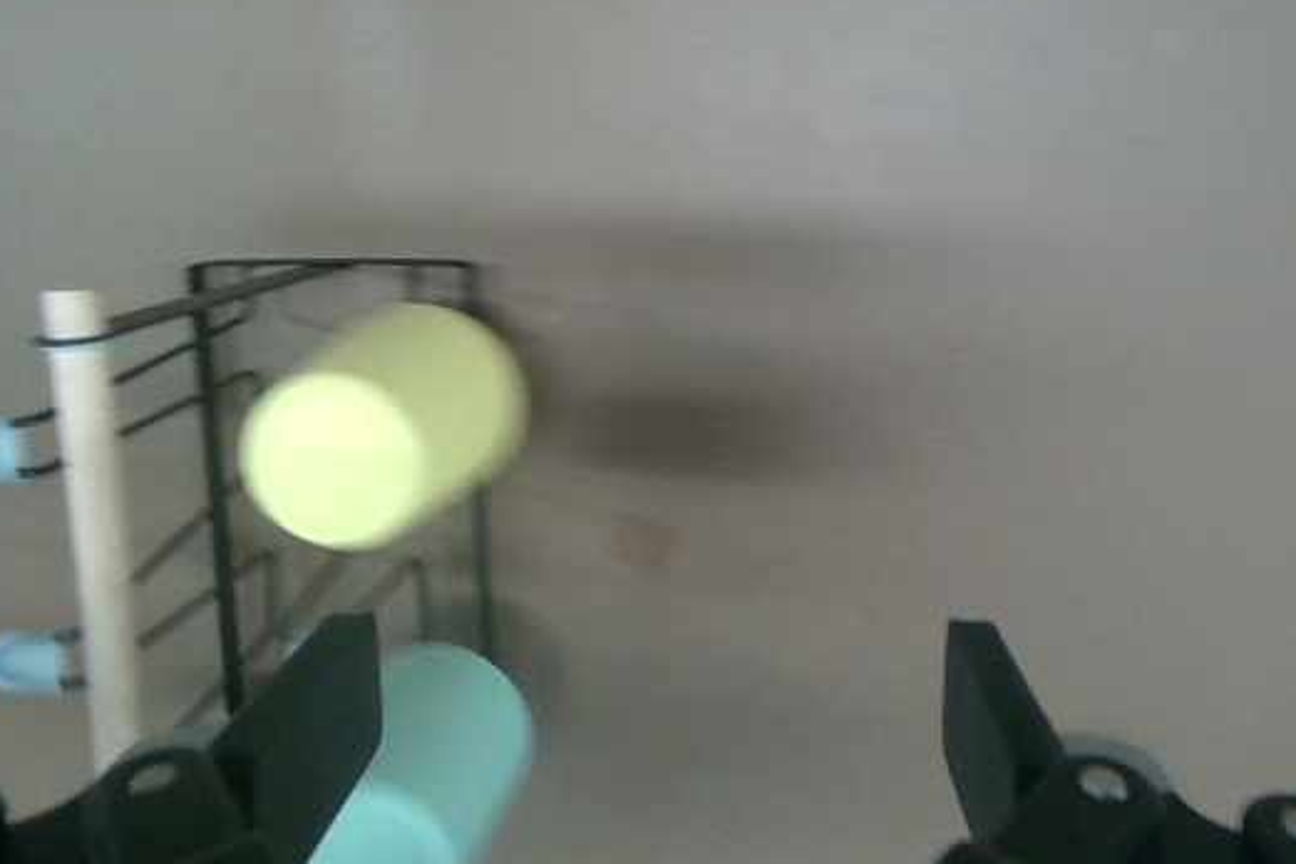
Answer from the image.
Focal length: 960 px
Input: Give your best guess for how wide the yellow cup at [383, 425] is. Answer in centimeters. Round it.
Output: 7 centimeters
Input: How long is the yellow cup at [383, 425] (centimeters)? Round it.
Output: 11 centimeters
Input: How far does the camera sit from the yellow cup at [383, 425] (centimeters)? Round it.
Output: 30 centimeters
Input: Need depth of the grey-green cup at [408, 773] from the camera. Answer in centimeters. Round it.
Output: 33 centimeters
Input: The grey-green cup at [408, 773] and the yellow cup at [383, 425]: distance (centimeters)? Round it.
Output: 13 centimeters
